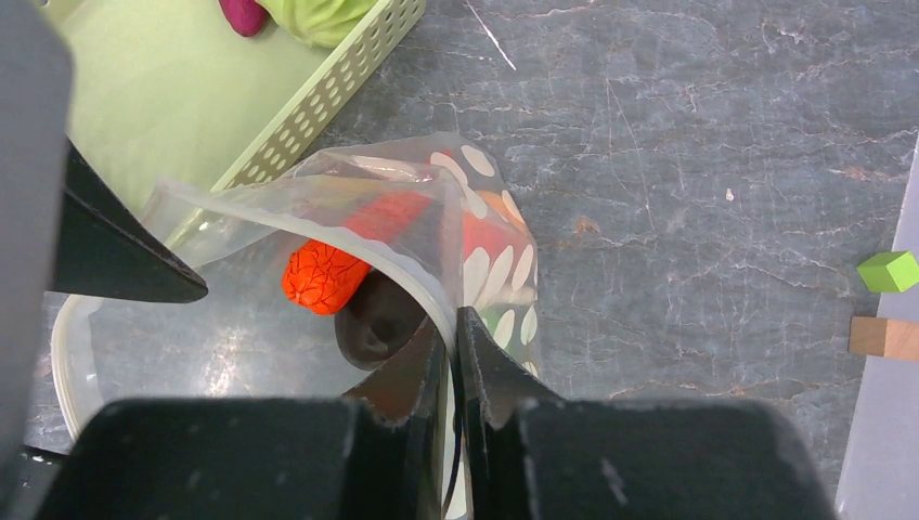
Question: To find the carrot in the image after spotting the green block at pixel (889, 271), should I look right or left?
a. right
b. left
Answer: b

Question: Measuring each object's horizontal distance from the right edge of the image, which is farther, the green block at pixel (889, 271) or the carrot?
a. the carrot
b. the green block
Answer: a

